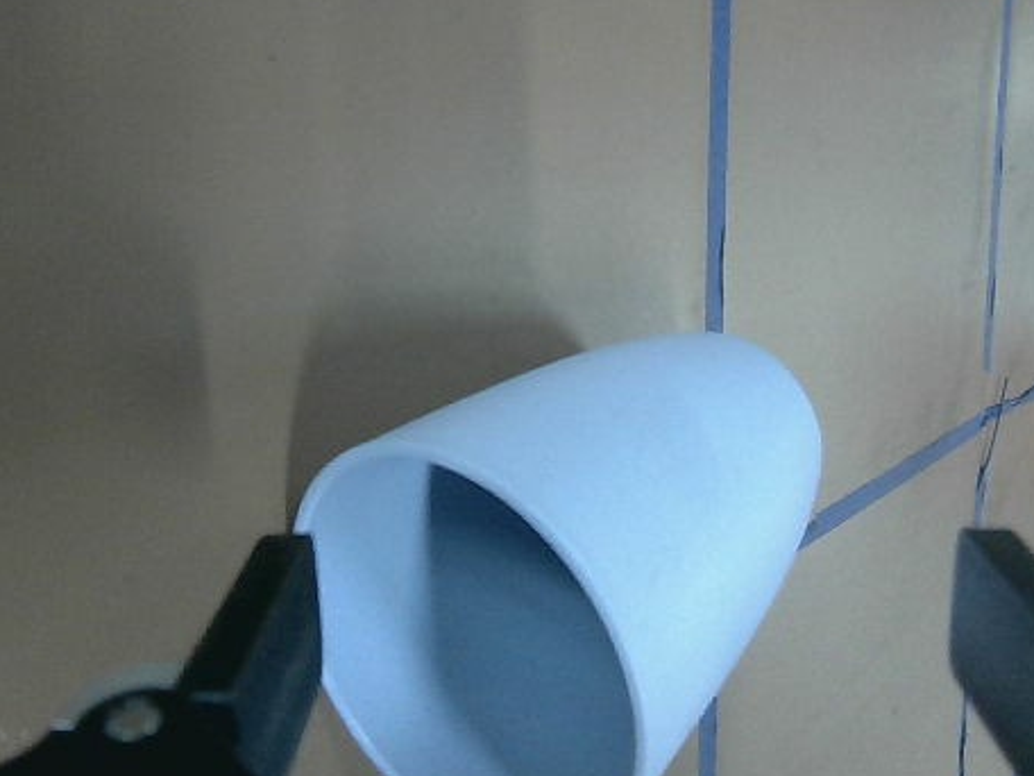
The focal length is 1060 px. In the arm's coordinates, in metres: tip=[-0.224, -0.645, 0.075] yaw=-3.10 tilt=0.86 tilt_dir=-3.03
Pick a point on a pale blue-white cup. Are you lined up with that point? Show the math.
Pale blue-white cup: pixel (572, 495)
Going straight down, the gripper lands at: (580, 534)
Offset right in the picture ≈ 0.004 m
Offset up in the picture ≈ 0.004 m
Picture right, in the arm's axes = (cos(yaw), sin(yaw)) = (cos(-3.10), sin(-3.10)) = (-0.999, -0.042)
Picture up, in the arm's axes = (-sin(yaw), cos(yaw)) = (0.042, -0.999)
Move = offset right × picture right + offset up × picture up = 0.004 × (-0.999, -0.042) + 0.004 × (0.042, -0.999) = (-0.004, -0.004) m
New position = tip + move = (-0.224, -0.645) + (-0.004, -0.004) = (-0.228, -0.649) m
Length of the move = √((-0.004)² + (-0.004)²) = 0.006 m
Lined up (within 0.02 m)? 0.006 < 0.02, so yes
